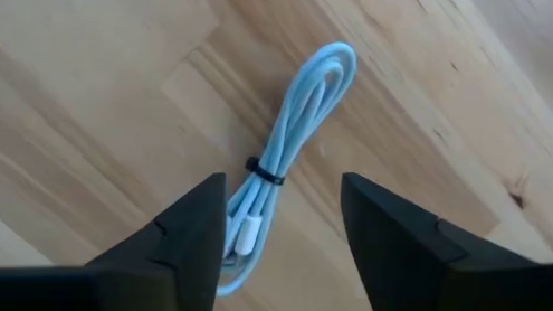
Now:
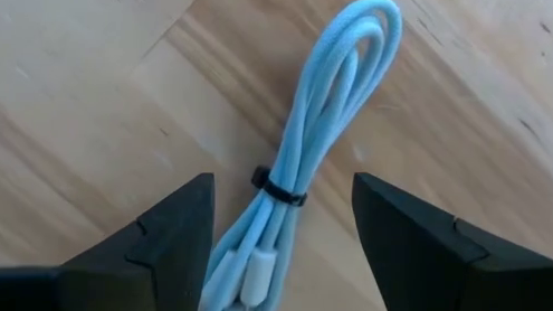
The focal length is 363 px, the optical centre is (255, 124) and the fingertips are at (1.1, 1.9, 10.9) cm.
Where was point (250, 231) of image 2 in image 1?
[244, 202]
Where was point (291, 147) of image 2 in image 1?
[276, 144]
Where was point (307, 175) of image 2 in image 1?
[286, 163]
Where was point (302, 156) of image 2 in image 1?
[284, 150]
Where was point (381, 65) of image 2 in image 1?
[340, 90]
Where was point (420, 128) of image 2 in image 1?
[365, 132]
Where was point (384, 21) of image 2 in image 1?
[345, 61]
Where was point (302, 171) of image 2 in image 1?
[282, 161]
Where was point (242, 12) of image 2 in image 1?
[245, 43]
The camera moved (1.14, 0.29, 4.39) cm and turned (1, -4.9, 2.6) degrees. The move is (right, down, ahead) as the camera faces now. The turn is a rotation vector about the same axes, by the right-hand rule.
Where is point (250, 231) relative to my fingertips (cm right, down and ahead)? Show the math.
Match in image 1: (244, 202)
Lens distortion: small
With the camera's turn undone = (244, 202) rotated by (-1, 4.9, -2.6) degrees = (279, 208)
Parallax in x = 279 − 250 = 29 px
Pixels from centre = 279 − 255 = 24 px
Depth = (focal length × move right − pixels from centre × move ahead) ÷ parallax = (363 × 1.14 − 24 × 4.39) ÷ 29 = (413.82 − 105.36) ÷ 29 = 308.46 ÷ 29 = 10.6 cm
Right of the camera = (x − centre x) × depth ÷ focal length = (250 − 255) × 10.6 ÷ 363 = -0.1 cm
Down from the camera = (y − centre y) × depth ÷ focal length = (231 − 124) × 10.6 ÷ 363 = 3.1 cm
From the fingertips = (right, down, depth) − fingertips = (-0.1, 3.1, 10.6) − (1.1, 1.9, 10.9) = (-1.2, 1.2, -0.3) cm
Between the fingers? maybe
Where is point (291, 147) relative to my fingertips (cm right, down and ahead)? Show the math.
Match in image 1: (276, 144)
Lens distortion: small
With the camera's turn undone = (276, 144) rotated by (-1, 4.9, -2.6) degrees = (308, 149)
Parallax in x = 308 − 291 = 17 px
Pixels from centre = 308 − 255 = 53 px
Depth = (focal length × move right − pixels from centre × move ahead) ÷ parallax = (363 × 1.14 − 53 × 4.39) ÷ 17 = (413.82 − 232.67) ÷ 17 = 181.15 ÷ 17 = 10.7 cm
Right of the camera = (x − centre x) × depth ÷ focal length = (291 − 255) × 10.7 ÷ 363 = 1.1 cm
Down from the camera = (y − centre y) × depth ÷ focal length = (147 − 124) × 10.7 ÷ 363 = 0.7 cm
From the fingertips = (right, down, depth) − fingertips = (1.1, 0.7, 10.7) − (1.1, 1.9, 10.9) = (0.0, -1.2, -0.2) cm
Between the fingers? maybe
